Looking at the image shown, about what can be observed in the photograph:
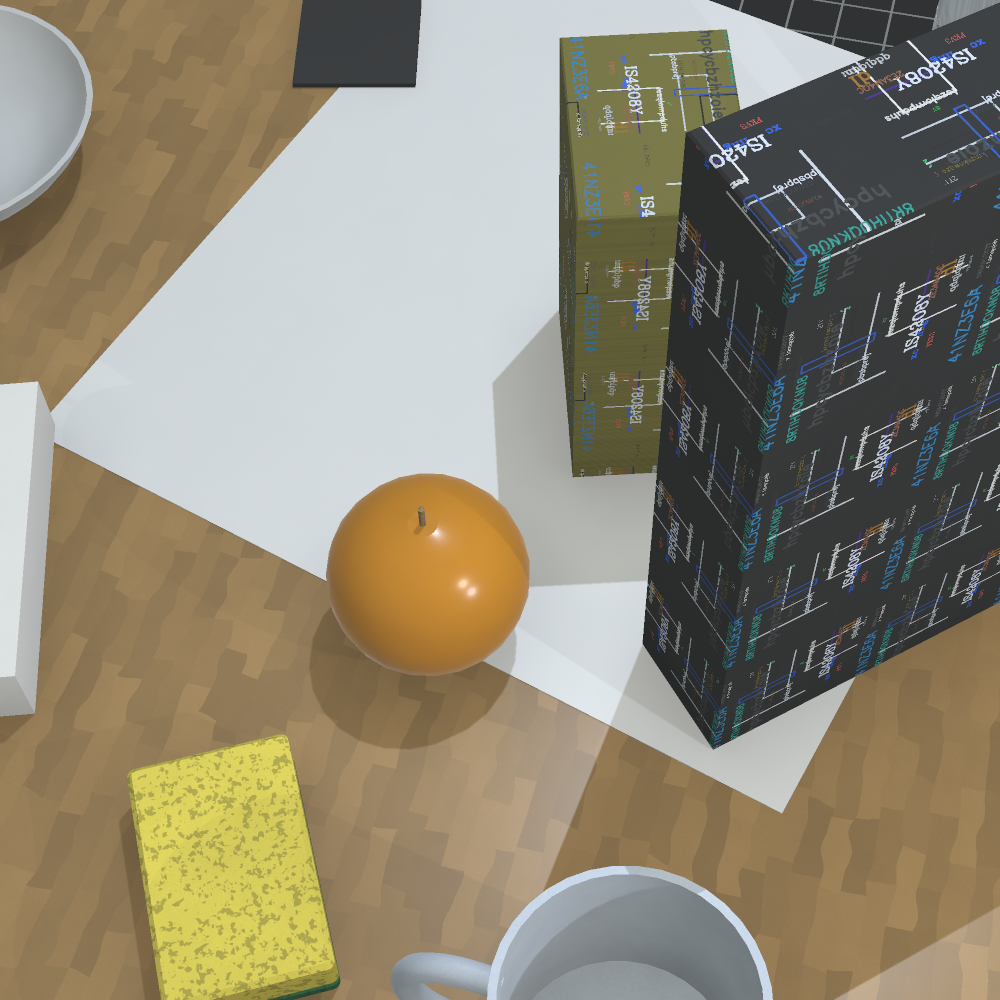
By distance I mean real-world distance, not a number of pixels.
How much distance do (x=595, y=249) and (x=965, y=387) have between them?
153mm

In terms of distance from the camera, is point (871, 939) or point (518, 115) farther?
point (518, 115)

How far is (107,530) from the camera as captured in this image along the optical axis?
0.772 metres

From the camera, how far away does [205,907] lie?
65.2 centimetres

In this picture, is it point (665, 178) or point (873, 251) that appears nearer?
point (873, 251)

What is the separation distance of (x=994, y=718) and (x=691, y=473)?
19.9 cm

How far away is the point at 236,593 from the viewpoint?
2.471ft

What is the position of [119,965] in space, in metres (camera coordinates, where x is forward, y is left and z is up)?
(0.666, 0.141, -0.173)

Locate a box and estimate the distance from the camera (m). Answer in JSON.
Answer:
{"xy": [625, 227], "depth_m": 0.648}

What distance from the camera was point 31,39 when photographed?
35.60 inches

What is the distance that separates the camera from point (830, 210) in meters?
0.475

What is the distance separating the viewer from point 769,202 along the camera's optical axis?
0.477m

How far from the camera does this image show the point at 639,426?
75.1 cm

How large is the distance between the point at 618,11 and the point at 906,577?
407mm

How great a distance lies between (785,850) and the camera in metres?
0.684

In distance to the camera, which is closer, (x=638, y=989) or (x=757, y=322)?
(x=757, y=322)

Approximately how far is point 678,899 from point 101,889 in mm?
229

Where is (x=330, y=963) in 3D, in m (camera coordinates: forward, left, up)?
(0.640, 0.060, -0.165)
